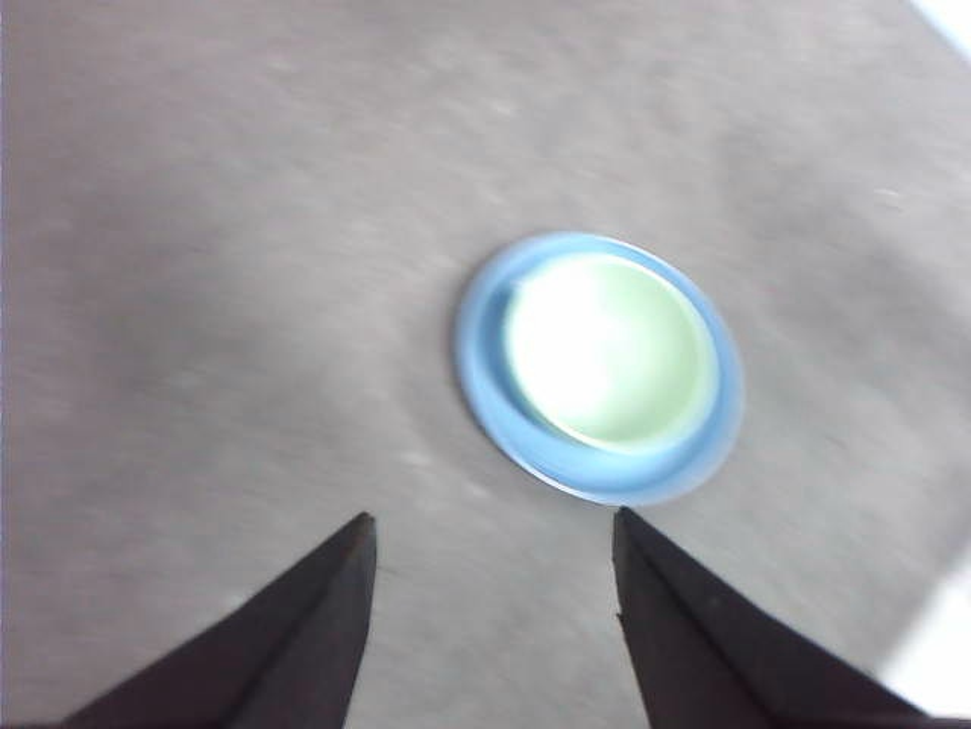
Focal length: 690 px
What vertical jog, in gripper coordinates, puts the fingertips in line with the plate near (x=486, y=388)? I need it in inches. down 4.0 in
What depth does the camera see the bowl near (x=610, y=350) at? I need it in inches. 19.7 in
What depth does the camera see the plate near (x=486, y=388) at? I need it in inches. 17.8 in
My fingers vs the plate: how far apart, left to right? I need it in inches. left 0.3 in
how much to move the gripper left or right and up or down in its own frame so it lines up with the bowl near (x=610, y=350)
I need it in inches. right 3.2 in / down 3.7 in
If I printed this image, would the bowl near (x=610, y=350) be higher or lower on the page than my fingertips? higher
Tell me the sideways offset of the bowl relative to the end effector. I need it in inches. right 3.2 in
